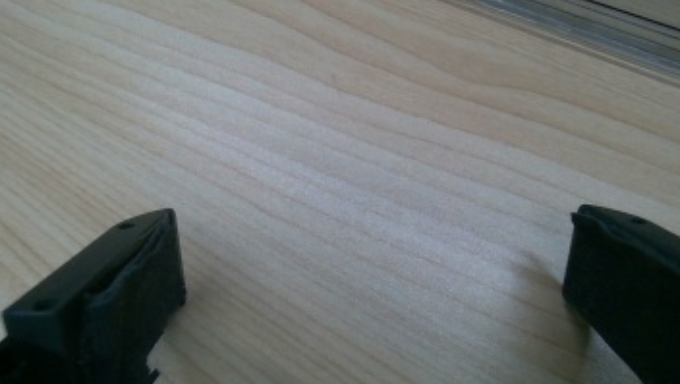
Q1. i need the depth for the spot at column 16, row 213
I need it in m.
A1. 0.107 meters

Q2. Need the farther of the spot at column 176, row 2 and the spot at column 518, row 147 from the camera.
A2. the spot at column 176, row 2

Q3. please estimate depth for the spot at column 557, row 64
I need it in m.
A3. 0.131 meters

Q4. Estimate depth: the spot at column 331, row 261. I need it in m.
A4. 0.101 meters

Q5. So is the spot at column 563, row 309 further from the camera than 0.046 meters, would you say?
A5. yes

Q6. Tell me how far into the scene the spot at column 8, row 300 sits, measured from the camera. I need it in m.
A6. 0.096 meters

Q7. Please determine how far apart the spot at column 557, row 64 and the spot at column 331, row 261 are. I need it in m.
A7. 0.095 meters

